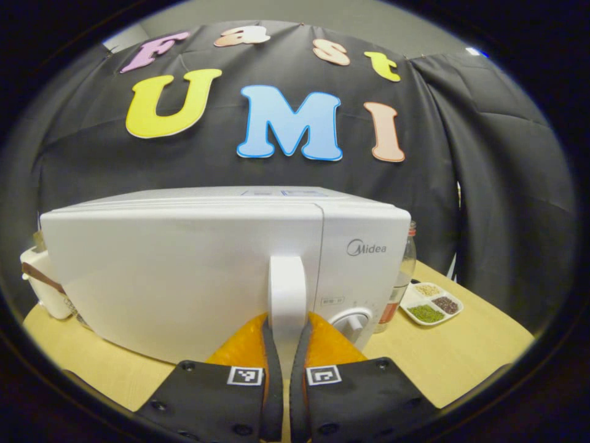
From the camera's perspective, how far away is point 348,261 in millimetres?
134

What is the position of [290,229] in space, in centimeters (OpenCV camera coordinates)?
(-0.3, 0.5, 12.1)

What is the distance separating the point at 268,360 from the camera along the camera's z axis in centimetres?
7.6

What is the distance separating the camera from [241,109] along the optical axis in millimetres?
531

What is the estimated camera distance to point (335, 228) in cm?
12.6

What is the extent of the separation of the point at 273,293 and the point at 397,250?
0.103 metres

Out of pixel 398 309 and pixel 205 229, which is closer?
pixel 205 229

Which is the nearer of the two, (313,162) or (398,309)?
(398,309)

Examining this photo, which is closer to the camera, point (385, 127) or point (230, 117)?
point (230, 117)

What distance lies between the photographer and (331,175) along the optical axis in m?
0.661

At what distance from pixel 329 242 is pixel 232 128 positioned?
580mm

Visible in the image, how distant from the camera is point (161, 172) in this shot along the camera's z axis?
0.480 metres

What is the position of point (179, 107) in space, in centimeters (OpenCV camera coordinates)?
(-37.1, -42.9, 45.8)

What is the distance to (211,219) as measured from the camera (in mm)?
113

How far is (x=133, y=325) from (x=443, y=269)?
121.7 cm

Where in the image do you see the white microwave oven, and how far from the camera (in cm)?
[179, 271], 11.6 cm

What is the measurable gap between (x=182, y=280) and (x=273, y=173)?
0.533 metres

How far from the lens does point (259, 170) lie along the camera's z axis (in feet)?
1.929
